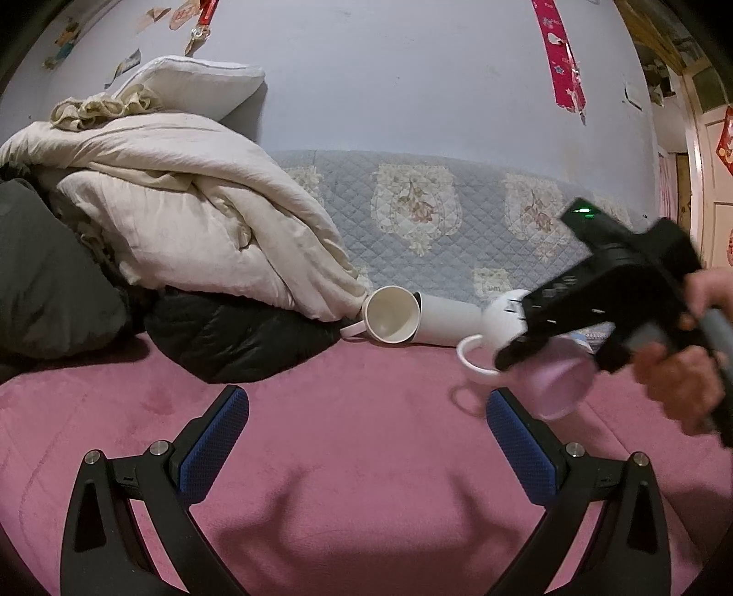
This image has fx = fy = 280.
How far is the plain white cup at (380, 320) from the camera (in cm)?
39.7
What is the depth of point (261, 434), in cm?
20.3
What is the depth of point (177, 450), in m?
0.063
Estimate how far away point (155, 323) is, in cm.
25.7
